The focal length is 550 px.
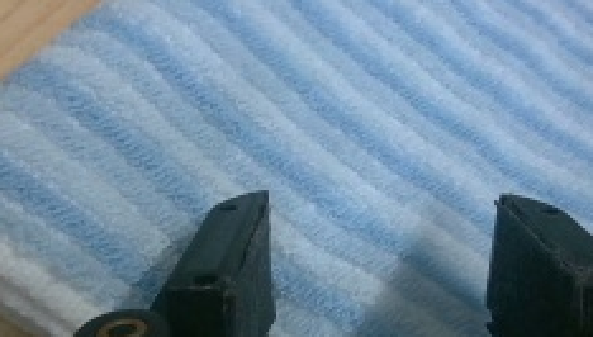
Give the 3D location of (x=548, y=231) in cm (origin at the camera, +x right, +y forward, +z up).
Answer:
(4.0, 8.5, -1.0)

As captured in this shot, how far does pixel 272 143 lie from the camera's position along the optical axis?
5.46 inches

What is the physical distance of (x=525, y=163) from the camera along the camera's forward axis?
157 mm

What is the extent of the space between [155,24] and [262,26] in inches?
1.12

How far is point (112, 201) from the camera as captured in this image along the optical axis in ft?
0.390

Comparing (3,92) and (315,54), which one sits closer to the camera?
(3,92)

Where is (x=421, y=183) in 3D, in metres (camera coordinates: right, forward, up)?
(0.033, 0.143, -0.004)

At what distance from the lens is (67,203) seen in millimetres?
115

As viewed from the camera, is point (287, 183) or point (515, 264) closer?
point (515, 264)

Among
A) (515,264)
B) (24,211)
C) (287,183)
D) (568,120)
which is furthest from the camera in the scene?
(568,120)

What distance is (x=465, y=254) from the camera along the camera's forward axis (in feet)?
0.415

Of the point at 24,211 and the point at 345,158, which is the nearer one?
the point at 24,211

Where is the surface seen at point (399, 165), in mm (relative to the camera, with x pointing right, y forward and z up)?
(27, 145, 0)

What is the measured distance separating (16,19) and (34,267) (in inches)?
2.73

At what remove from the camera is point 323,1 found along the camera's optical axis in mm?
166

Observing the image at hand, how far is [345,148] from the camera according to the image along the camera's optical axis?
0.471ft

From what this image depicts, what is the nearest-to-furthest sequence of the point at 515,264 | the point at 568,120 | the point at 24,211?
the point at 515,264, the point at 24,211, the point at 568,120

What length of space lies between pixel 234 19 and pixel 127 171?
2.10 inches

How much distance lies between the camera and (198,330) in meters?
0.072

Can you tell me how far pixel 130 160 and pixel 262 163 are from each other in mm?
30

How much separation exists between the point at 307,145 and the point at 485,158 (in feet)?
0.172

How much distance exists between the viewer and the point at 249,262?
8.3 centimetres

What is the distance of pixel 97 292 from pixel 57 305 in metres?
0.011
